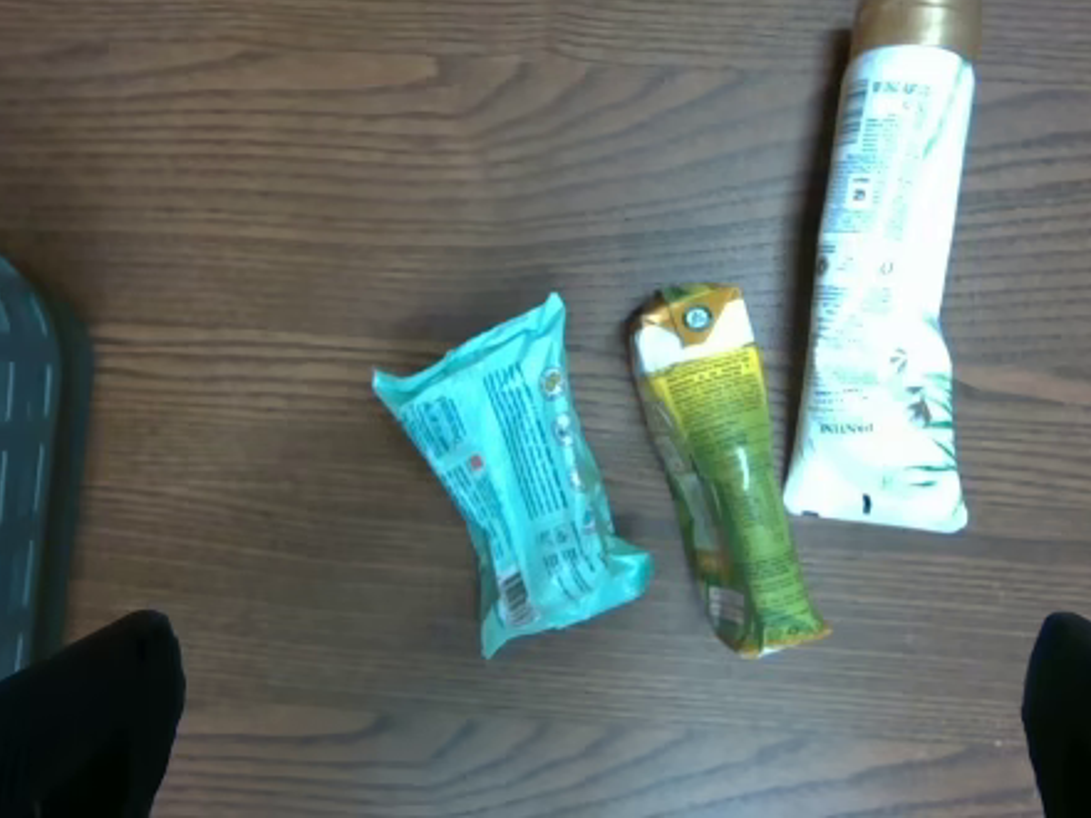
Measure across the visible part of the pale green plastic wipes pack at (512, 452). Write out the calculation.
Physical span ≈ 12.0 cm
Opposite edges: (467, 344), (582, 621)
Apparent span = √((582 − 467)² + (621 − 344)²) = 300 px
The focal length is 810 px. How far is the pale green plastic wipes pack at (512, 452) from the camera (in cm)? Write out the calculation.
Depth = focal length × physical span / apparent span = 810 × 12.0 / 300 = 32.4 cm
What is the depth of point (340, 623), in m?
0.349
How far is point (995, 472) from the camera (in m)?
0.343
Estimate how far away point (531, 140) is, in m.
0.348
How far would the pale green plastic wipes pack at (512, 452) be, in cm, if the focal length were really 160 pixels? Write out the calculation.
Depth = focal length × physical span / apparent span = 160 × 12.0 / 300 = 6.4 cm
